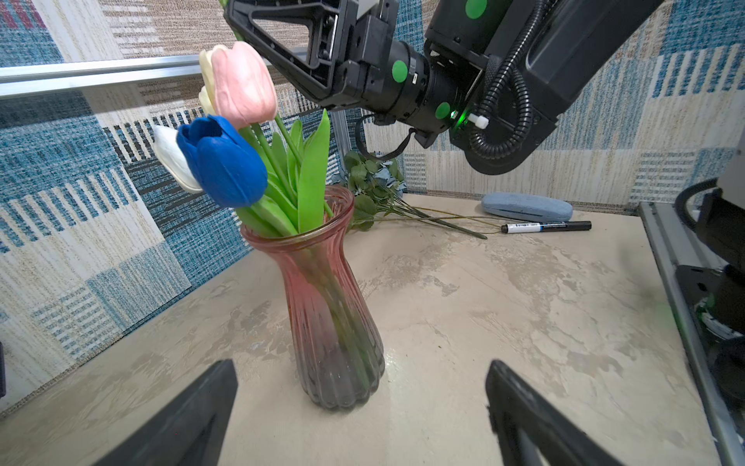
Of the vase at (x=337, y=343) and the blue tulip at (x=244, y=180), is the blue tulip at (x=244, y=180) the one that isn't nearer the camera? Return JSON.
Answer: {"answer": "no"}
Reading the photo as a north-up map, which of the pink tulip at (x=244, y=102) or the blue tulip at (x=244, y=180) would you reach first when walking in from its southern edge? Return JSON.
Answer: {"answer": "the blue tulip"}
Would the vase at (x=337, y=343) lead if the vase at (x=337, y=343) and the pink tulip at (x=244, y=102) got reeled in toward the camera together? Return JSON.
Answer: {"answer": "no"}
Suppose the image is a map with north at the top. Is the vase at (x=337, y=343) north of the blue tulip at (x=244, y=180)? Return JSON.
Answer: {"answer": "no"}
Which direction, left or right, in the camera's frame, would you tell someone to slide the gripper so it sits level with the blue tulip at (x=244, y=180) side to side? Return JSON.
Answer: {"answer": "left"}
